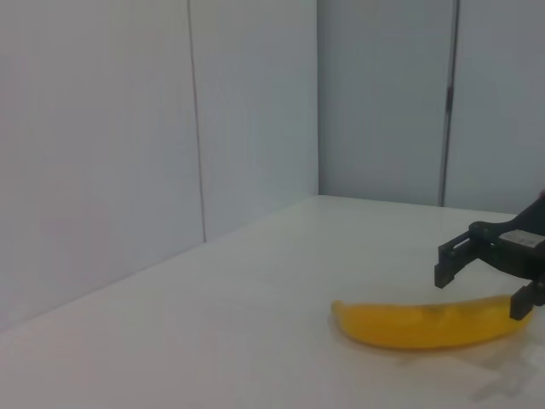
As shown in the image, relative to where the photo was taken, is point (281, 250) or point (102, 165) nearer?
point (102, 165)

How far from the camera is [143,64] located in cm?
62.9

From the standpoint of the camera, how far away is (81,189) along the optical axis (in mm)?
577

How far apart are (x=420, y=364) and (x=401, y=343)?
2.9 cm

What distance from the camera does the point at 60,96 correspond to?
1.771 ft

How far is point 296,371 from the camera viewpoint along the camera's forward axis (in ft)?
1.39

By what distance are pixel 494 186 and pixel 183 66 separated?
567mm

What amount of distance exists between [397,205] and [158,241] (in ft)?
1.50

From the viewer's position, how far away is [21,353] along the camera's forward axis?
1.552 ft

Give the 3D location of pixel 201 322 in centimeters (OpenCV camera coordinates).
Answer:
(-6.5, 11.5, 51.6)

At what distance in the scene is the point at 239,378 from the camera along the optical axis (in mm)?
416

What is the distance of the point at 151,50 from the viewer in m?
0.64

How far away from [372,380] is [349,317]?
8.4 cm

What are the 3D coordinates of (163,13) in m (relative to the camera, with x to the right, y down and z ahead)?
(-0.127, -0.239, 0.644)

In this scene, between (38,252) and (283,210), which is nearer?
(38,252)

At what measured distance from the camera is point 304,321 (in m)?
0.51

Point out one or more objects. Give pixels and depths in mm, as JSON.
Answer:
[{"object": "banana", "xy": [408, 325], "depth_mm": 461}]

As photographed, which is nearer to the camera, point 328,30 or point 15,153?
point 15,153
